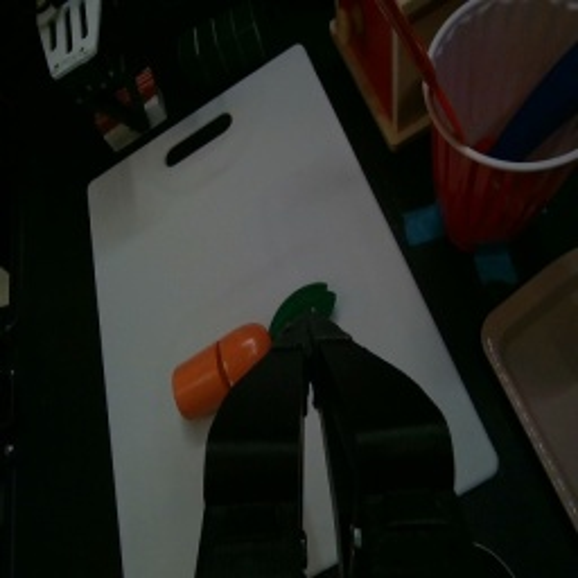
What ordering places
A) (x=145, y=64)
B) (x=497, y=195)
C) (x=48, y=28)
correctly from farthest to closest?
1. (x=145, y=64)
2. (x=48, y=28)
3. (x=497, y=195)

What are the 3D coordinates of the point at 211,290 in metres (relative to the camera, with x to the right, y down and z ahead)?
(-0.072, -0.005, 0.328)

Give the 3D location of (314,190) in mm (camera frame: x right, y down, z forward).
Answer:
(24, -74, 330)

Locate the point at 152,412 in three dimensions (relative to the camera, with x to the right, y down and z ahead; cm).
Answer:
(-11.9, 7.5, 30.7)

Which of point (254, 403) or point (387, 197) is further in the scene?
point (387, 197)

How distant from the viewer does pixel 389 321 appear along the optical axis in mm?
276

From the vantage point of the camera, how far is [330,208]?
32.0 cm

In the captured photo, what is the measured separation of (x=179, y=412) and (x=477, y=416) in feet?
0.754

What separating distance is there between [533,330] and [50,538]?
401 mm

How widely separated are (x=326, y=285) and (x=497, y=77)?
0.164 m

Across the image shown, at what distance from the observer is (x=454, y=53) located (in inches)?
8.87

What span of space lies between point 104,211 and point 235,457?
1.283 ft

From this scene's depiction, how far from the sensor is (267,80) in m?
0.390

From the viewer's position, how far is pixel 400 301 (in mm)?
278

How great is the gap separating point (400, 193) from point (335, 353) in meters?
0.231

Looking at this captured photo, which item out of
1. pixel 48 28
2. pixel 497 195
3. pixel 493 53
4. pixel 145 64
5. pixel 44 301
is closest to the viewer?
pixel 497 195

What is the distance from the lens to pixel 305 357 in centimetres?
11.1

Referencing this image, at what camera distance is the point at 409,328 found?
0.270 m

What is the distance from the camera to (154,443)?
0.298 m

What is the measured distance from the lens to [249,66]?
399mm

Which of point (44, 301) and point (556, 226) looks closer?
point (556, 226)

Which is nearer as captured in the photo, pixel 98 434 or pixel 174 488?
pixel 174 488
